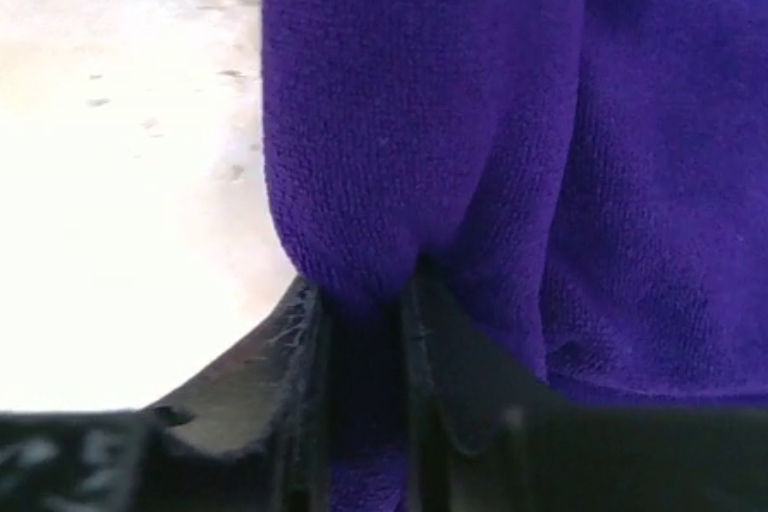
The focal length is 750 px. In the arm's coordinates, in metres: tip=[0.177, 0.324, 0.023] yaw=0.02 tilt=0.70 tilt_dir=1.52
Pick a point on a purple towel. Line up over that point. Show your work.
Purple towel: at (707, 79)
Spot straight below the gripper: (376, 272)
Gap right in the picture ≈ 0.067 m
Gap up in the picture ≈ 0.039 m
Picture right, in the arm's axes = (cos(yaw), sin(yaw)) = (cos(0.02), sin(0.02)) = (1.000, 0.020)
Picture up, in the arm's axes = (-sin(yaw), cos(yaw)) = (-0.020, 1.000)
Move = gap right · picture right + gap up · picture up = 0.067 · (1.000, 0.020) + 0.039 · (-0.020, 1.000) = (0.066, 0.040) m
Goal = tip + move = (0.177, 0.324) + (0.066, 0.040) = (0.243, 0.364) m
Distance to move = √(0.066² + 0.040²) = 0.077 m
Already lined up (within 0.02 m)? 0.077 ≥ 0.02, so no
